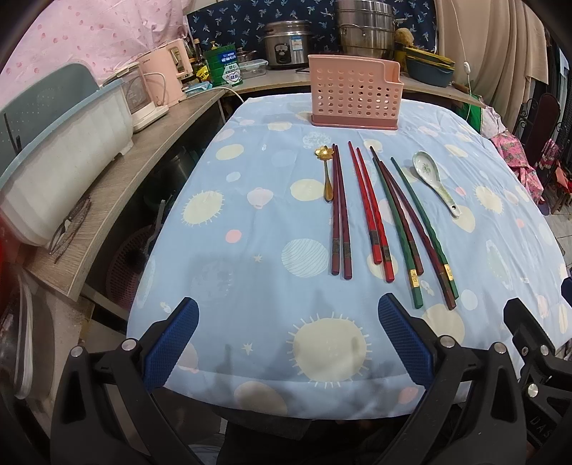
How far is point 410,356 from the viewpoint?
0.228ft

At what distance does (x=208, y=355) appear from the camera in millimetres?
169

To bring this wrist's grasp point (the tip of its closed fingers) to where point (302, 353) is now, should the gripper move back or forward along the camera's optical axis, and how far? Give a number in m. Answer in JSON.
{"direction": "forward", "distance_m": 0.032}

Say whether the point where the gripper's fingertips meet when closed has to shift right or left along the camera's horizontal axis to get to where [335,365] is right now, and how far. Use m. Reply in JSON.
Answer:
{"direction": "right", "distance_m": 0.040}

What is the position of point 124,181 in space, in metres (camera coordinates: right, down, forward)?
(-0.281, -0.088, 0.299)

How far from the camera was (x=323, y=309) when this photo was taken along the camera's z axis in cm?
18.6

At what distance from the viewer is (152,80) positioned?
49.2 cm

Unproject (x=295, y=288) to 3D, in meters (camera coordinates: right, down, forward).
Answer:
(0.009, 0.053, 0.201)

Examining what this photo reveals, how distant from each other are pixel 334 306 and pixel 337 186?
0.516 feet

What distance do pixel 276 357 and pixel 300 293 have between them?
6.3 cm

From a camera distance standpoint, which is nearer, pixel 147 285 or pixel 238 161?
pixel 147 285

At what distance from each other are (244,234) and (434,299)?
8.54 inches

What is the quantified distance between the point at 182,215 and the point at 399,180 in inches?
12.24

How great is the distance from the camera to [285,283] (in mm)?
206

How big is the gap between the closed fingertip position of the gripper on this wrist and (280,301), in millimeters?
71

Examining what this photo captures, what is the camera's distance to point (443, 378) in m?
0.044

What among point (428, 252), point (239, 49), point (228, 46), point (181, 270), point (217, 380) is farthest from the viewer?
point (239, 49)

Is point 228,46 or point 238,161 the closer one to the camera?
point 238,161

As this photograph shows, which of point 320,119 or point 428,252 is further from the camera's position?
point 320,119

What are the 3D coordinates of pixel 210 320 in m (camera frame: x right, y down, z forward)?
(-0.073, 0.085, 0.189)

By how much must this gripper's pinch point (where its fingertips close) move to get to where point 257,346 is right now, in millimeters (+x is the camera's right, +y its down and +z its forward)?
(-25, 64, 40)

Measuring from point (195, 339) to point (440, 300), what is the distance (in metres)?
0.240

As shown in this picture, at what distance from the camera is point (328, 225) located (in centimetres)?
24.4

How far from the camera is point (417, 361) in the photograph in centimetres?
6.3

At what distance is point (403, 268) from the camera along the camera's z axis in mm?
198

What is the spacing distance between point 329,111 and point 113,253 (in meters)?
0.698

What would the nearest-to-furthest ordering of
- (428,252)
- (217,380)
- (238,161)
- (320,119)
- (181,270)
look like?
(217,380) → (428,252) → (181,270) → (238,161) → (320,119)
